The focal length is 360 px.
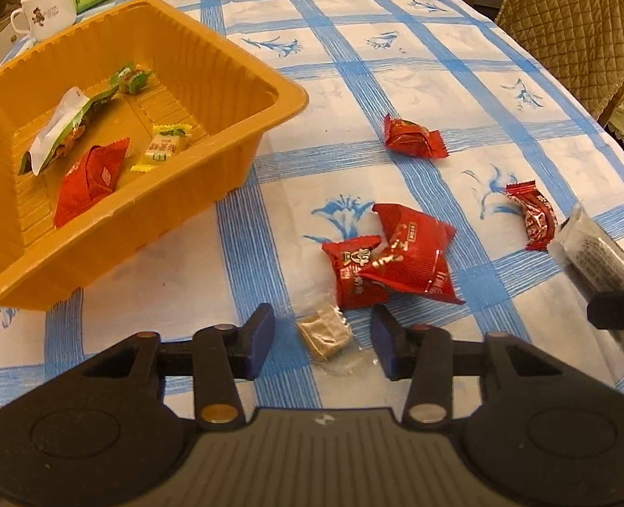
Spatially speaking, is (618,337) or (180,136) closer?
(618,337)

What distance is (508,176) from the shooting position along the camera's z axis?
0.230m

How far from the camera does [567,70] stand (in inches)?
23.11

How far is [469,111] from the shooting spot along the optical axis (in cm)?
26.7

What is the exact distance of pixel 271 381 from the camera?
0.519 feet

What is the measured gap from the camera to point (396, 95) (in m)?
0.270

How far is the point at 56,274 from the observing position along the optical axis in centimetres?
14.1

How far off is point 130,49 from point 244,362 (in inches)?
13.06

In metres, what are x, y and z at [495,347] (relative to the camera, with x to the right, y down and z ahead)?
(0.048, 0.026, 0.082)

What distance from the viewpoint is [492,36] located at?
362 millimetres

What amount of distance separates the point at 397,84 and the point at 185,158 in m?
0.219

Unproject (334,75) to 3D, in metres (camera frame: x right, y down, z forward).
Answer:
(0.019, -0.155, 0.283)

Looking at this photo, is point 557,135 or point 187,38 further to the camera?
point 557,135

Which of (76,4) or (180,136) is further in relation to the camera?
(76,4)

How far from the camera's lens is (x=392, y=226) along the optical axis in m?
0.186

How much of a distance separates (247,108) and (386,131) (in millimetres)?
95

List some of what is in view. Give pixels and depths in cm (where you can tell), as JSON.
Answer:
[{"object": "orange tray", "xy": [248, 152]}, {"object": "white mug", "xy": [47, 14]}, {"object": "padded chair", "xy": [586, 14], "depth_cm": 47.0}]

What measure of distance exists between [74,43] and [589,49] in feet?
3.013
